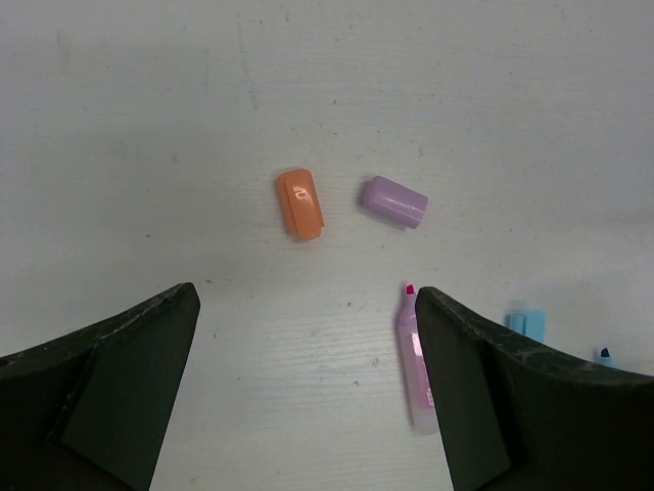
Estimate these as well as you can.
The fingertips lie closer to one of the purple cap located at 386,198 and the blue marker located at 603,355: the purple cap.
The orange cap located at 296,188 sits 0.25 meters from the camera.
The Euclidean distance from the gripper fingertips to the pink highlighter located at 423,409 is 0.17 meters.
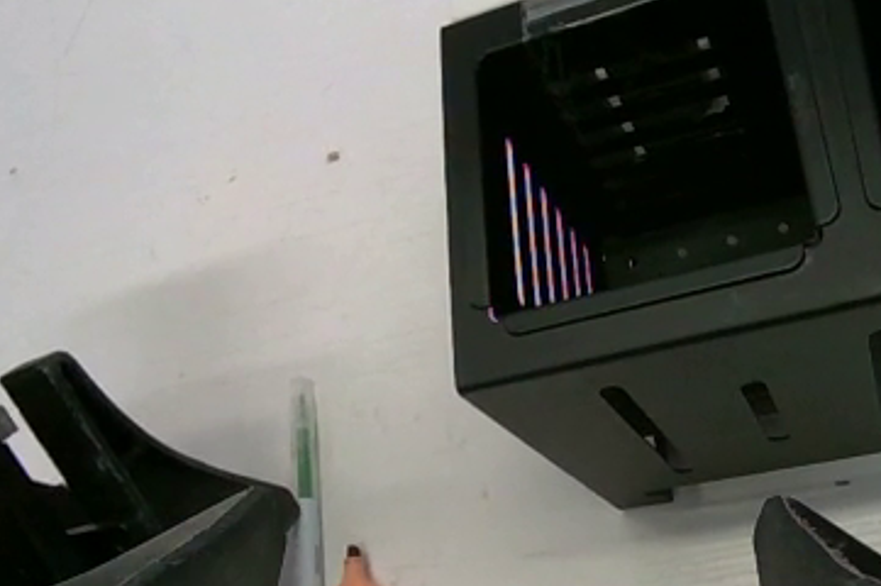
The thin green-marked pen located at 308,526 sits 0.38 meters from the camera.
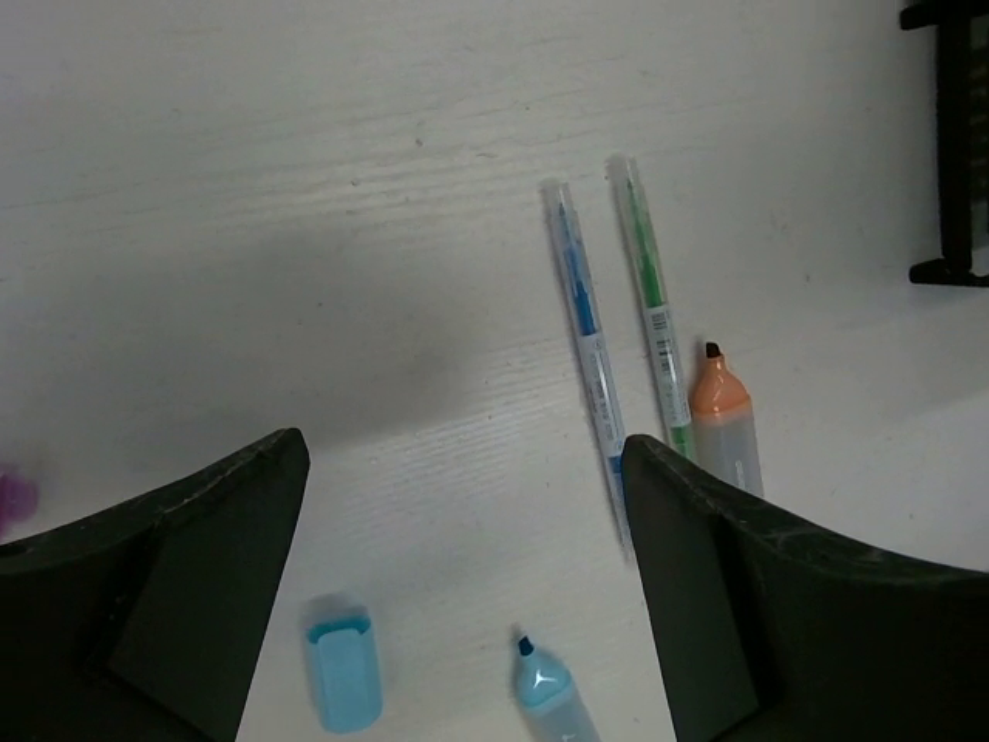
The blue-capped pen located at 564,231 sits 0.22 meters from the camera.
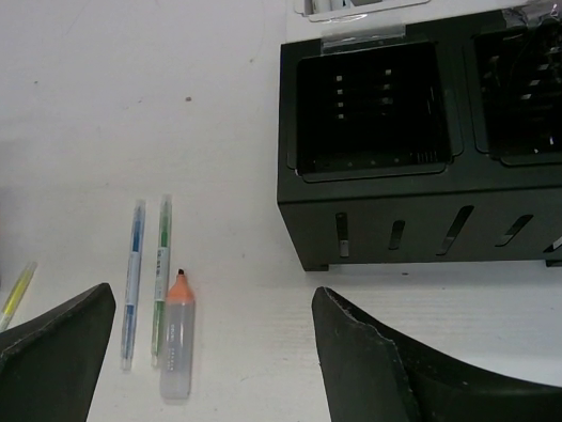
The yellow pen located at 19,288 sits 0.40 meters from the camera.
